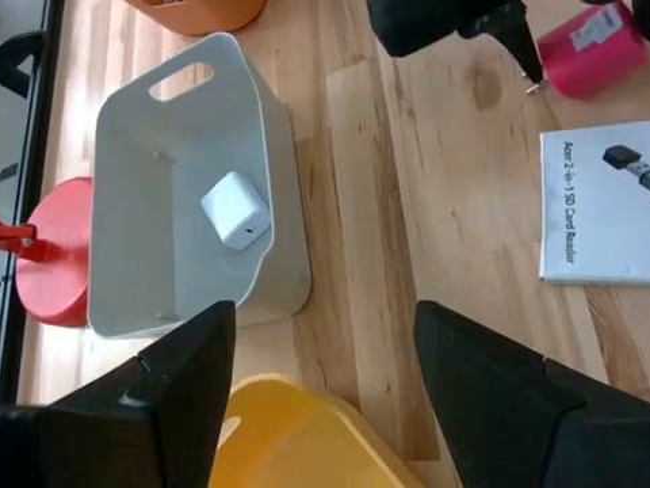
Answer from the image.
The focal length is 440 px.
(1) In the wrist-mounted camera's frame, is an up or a down shift needed to point at the yellow plastic bin seen at 301,442?
[A] down [B] up
Solution: [A] down
(2) how far is the hand from the white cube-shaped charger seen at 232,202 at the finger tips
[A] 150 centimetres [B] 23 centimetres [C] 80 centimetres [D] 43 centimetres
Solution: [B] 23 centimetres
(3) I need the approach-axis distance from the fingertips to the yellow plastic bin seen at 301,442.
[A] 8 centimetres [B] 5 centimetres [C] 13 centimetres
Solution: [C] 13 centimetres
